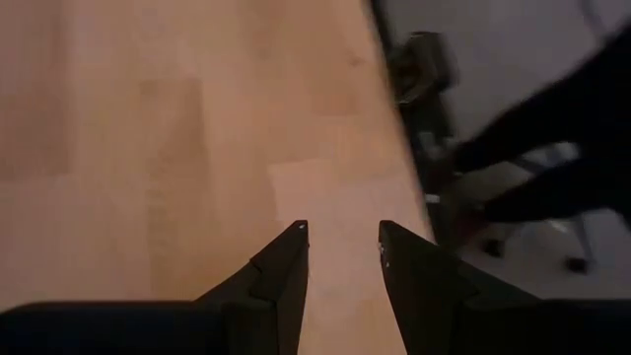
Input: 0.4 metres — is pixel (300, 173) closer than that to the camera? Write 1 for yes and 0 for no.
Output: 1
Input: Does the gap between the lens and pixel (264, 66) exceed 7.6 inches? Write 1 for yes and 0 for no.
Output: 1
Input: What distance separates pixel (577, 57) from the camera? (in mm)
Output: around 1686 millimetres
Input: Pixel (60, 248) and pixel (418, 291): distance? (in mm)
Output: around 214 millimetres
